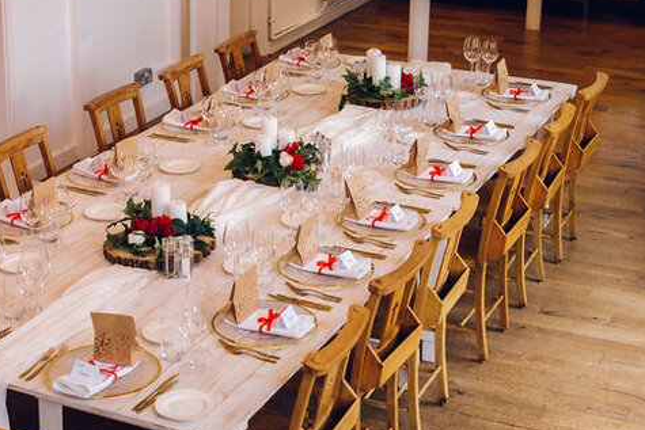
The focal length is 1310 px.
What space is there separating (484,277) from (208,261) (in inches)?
60.9

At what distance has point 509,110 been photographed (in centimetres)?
709

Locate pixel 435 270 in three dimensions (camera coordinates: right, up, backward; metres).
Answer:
(0.46, -0.23, -5.35)

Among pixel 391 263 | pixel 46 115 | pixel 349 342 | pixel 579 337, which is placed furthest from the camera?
pixel 46 115

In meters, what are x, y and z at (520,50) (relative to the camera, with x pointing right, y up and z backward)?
(1.73, 1.43, -11.38)

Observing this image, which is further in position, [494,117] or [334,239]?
[494,117]

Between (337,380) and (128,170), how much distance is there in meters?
1.87

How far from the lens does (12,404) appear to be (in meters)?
5.58

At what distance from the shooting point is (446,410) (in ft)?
18.8

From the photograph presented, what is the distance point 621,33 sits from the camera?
40.1 feet

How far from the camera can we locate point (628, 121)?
9577 millimetres

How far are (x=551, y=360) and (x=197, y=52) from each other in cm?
429

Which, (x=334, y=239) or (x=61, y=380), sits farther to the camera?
(x=334, y=239)

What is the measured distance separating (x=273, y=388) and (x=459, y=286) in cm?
158

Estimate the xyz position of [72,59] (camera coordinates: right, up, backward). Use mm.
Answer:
(-1564, 977, -8117)

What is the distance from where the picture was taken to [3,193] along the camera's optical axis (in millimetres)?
5718

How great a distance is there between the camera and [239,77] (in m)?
7.74

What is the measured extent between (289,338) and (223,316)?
10.9 inches

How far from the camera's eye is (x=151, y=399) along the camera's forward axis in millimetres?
4143

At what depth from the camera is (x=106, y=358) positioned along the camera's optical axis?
13.9ft

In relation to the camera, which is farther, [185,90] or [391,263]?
[185,90]

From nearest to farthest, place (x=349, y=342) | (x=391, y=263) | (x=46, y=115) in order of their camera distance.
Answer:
1. (x=349, y=342)
2. (x=391, y=263)
3. (x=46, y=115)

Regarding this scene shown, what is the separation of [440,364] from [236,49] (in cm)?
286
